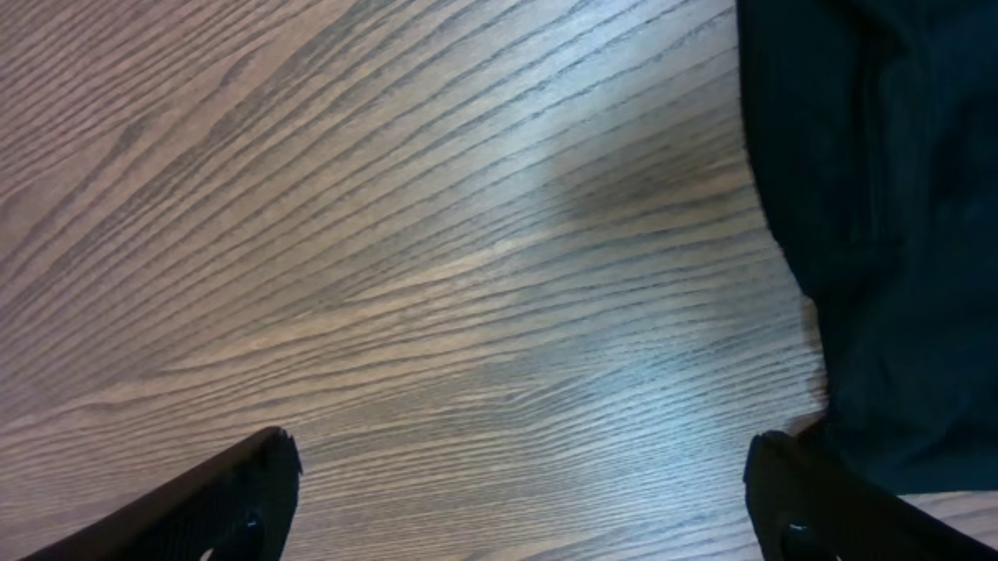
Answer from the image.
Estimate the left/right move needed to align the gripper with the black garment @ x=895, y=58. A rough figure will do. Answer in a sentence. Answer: The lateral move that lines the hand up with the black garment @ x=895, y=58 is 11 centimetres to the right.
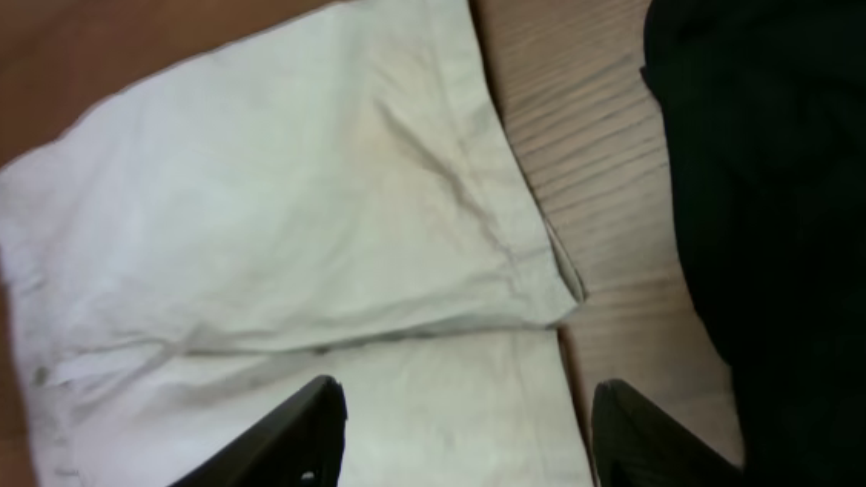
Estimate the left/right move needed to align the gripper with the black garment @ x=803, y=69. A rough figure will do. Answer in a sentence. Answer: The lateral move that lines the hand up with the black garment @ x=803, y=69 is 16 centimetres to the right.
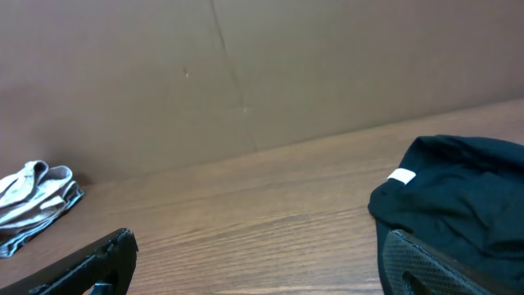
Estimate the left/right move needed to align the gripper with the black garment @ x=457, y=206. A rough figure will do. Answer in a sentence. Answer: The lateral move that lines the hand up with the black garment @ x=457, y=206 is 22 centimetres to the right.
